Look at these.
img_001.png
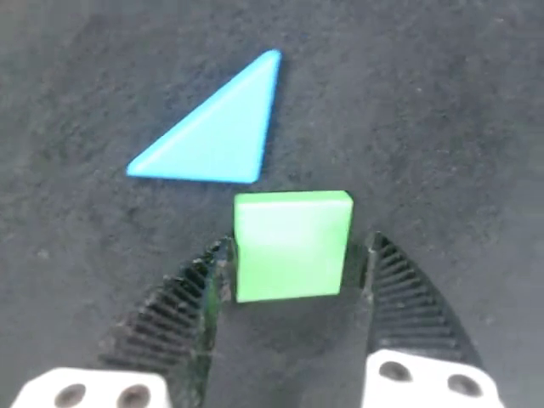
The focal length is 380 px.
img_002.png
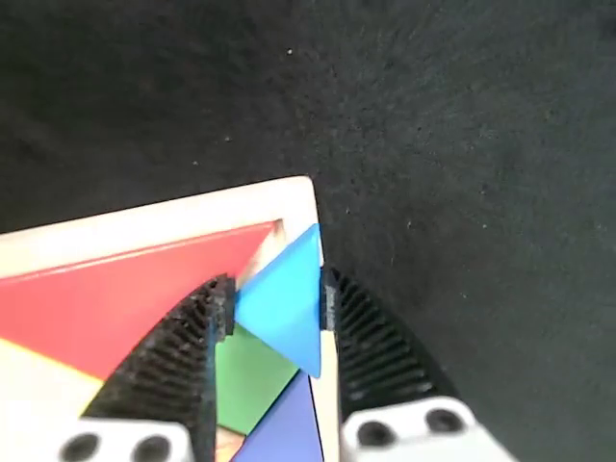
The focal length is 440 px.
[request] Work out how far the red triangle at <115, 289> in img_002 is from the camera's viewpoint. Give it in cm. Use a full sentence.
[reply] Relative to the camera, the red triangle at <115, 289> in img_002 sits at a depth of 13.3 cm.
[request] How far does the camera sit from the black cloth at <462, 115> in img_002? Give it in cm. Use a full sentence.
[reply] The camera is separated from the black cloth at <462, 115> in img_002 by 14.6 cm.
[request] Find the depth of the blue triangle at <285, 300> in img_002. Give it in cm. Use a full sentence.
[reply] The z-distance from the camera to the blue triangle at <285, 300> in img_002 is 12.7 cm.
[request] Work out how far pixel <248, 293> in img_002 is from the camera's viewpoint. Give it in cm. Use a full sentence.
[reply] The distance between the camera and pixel <248, 293> in img_002 comes out to 12.5 cm.
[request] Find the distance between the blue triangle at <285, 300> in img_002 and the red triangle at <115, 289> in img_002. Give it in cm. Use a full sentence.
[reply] The estimated distance from the red triangle at <115, 289> in img_002 to the blue triangle at <285, 300> in img_002 is 5.2 cm.
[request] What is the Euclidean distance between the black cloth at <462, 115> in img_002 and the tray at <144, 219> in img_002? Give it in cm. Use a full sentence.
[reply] The real-world distance between the black cloth at <462, 115> in img_002 and the tray at <144, 219> in img_002 is approximately 10.7 cm.
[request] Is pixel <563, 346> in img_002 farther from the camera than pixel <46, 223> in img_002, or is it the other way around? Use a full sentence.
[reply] In terms of distance to the camera, between pixel <563, 346> in img_002 and pixel <46, 223> in img_002 the larger belongs to pixel <563, 346> in img_002.
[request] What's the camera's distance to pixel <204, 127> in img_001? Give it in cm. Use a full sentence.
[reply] The picture puts pixel <204, 127> in img_001 at a depth of 10.1 cm.
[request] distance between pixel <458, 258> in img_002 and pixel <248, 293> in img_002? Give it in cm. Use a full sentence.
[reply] The 3D distance between pixel <458, 258> in img_002 and pixel <248, 293> in img_002 comes to 8.4 cm.
